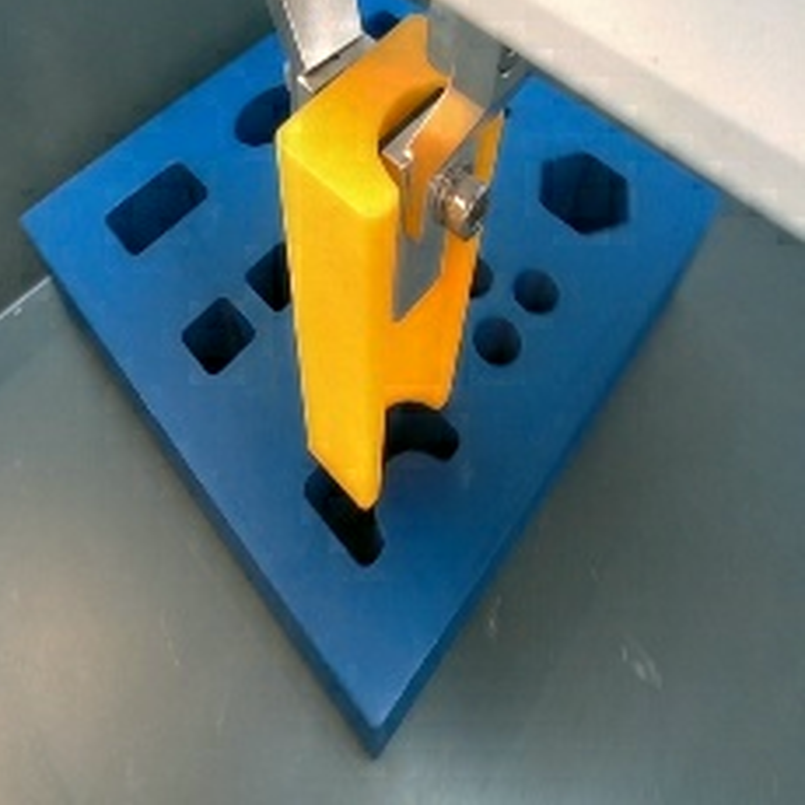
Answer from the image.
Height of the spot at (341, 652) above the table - 0.05 metres
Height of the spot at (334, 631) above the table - 0.05 metres
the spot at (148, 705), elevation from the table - 0.00 metres
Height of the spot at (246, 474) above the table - 0.05 metres
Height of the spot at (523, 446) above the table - 0.05 metres
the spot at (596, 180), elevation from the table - 0.04 metres
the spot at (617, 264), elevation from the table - 0.05 metres
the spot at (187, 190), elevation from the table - 0.04 metres
